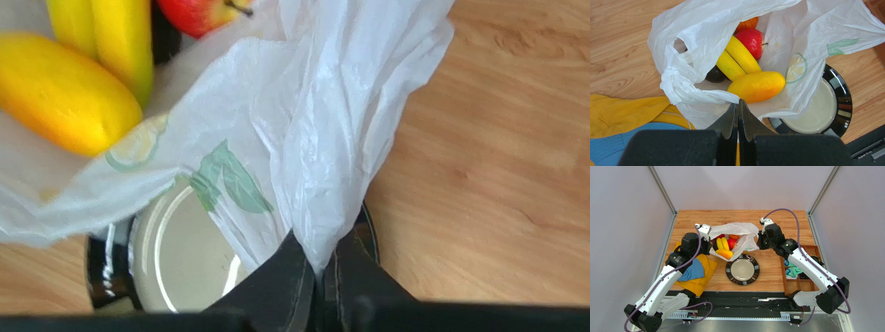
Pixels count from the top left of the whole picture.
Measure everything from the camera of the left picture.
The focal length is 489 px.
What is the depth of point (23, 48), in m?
0.285
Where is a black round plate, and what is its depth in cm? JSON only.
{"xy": [103, 271], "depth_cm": 37.0}
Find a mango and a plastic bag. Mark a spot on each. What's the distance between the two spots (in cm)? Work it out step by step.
Mango: pixel (53, 92), depth ≈ 27.7 cm
Plastic bag: pixel (343, 90), depth ≈ 12.1 cm
Offset in the image plane ≈ 16.0 cm
Depth offset = 27.7 − 12.1 = 15.6 cm
Straight-line distance = √(offset in the image plane² + depth offset²) = √(16.0² + 15.6²) = 22.3 cm
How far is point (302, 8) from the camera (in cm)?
20.4
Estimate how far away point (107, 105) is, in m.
0.282
